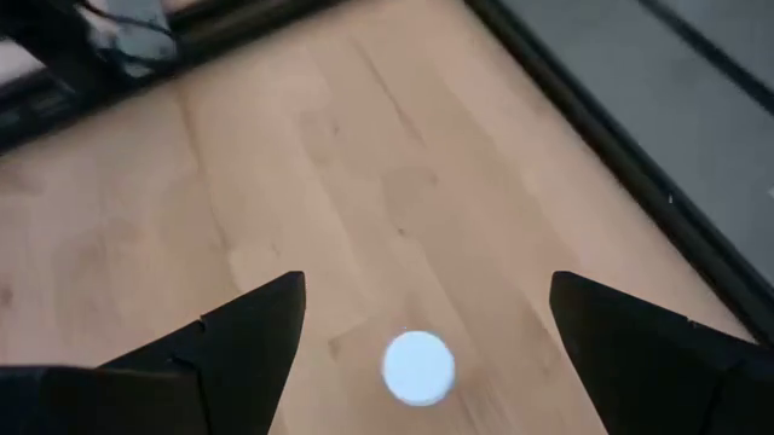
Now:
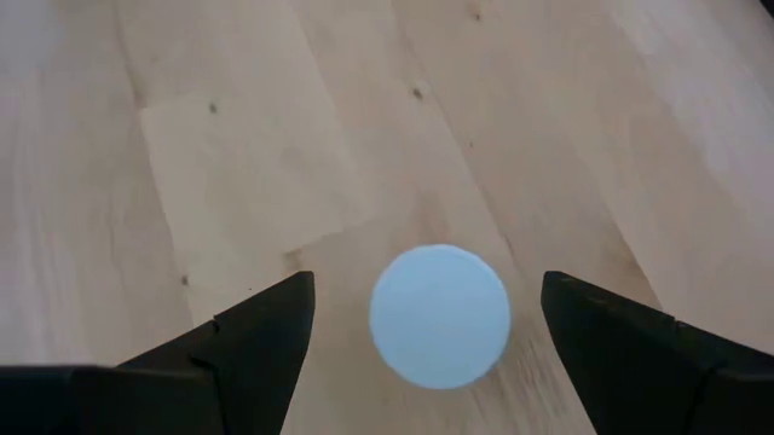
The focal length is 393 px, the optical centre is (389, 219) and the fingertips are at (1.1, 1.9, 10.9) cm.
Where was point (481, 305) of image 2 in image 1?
[437, 361]
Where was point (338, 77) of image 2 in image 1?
[351, 224]
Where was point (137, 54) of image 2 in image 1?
[223, 216]
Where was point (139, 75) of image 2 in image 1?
[225, 230]
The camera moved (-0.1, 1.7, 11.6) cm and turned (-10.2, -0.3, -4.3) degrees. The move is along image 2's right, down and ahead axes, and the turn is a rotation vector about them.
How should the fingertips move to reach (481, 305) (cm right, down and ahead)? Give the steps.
Match in image 1: (437, 361)
Lens distortion: small
Without the rotation = (437, 361) rotated by (10.2, 0.3, 4.3) degrees = (429, 289)
Parallax in x = 429 − 481 = -52 px
Pixels from centre = 429 − 389 = 40 px
Depth = (focal length × move right − pixels from centre × move ahead) ÷ parallax = (393 × (-0.1) − 40 × 11.6) ÷ (-52) = (-39.3 − 464) ÷ (-52) = -503.3 ÷ (-52) = 9.7 cm
Right of the camera = (x − centre x) × depth ÷ focal length = (481 − 389) × 9.7 ÷ 393 = 2.3 cm
Down from the camera = (y − centre y) × depth ÷ focal length = (305 − 219) × 9.7 ÷ 393 = 2.1 cm
From the fingertips = (right, down, depth) − fingertips = (2.3, 2.1, 9.7) − (1.1, 1.9, 10.9) = (1.2, 0.2, -1.2) cm
Between the fingers? yes
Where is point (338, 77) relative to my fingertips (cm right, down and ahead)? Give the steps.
Match in image 1: (351, 224)
Lens distortion: small
Without the rotation = (351, 224) rotated by (10.2, 0.3, 4.3) degrees = (355, 151)
Parallax in y = 151 − 77 = 74 px
Pixels from centre = 151 − 219 = -68 px
Depth = (focal length × move down − pixels from centre × move ahead) ÷ parallax = (393 × 1.7 − (-68) × 11.6) ÷ 74 = (668.1 − (-788.8)) ÷ 74 = 1456.9 ÷ 74 = 19.7 cm
Right of the camera = (x − centre x) × depth ÷ focal length = (338 − 389) × 19.7 ÷ 393 = -2.6 cm
Down from the camera = (y − centre y) × depth ÷ focal length = (77 − 219) × 19.7 ÷ 393 = -7.1 cm
From the fingertips = (right, down, depth) − fingertips = (-2.6, -7.1, 19.7) − (1.1, 1.9, 10.9) = (-3.7, -9.0, 8.8) cm
Between the fingers? no
